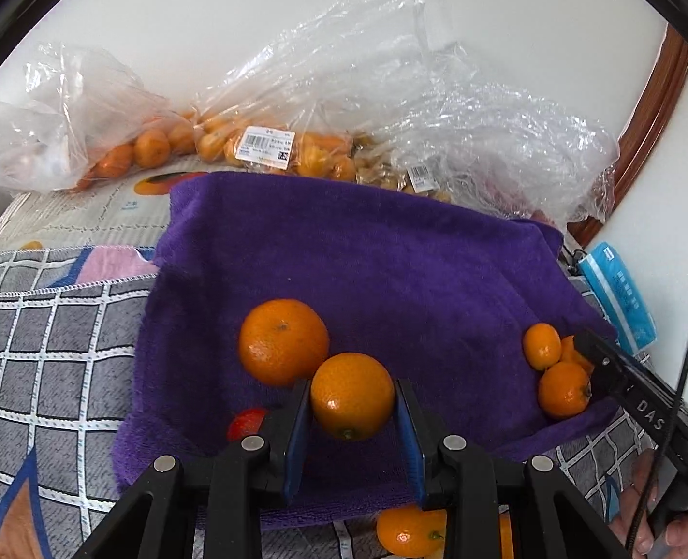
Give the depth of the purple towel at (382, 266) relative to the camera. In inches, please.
8.5
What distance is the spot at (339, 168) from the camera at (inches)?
10.7
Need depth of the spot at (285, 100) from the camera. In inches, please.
9.8
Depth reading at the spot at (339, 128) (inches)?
11.1
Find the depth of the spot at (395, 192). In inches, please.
9.2
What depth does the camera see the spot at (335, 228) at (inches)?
8.6
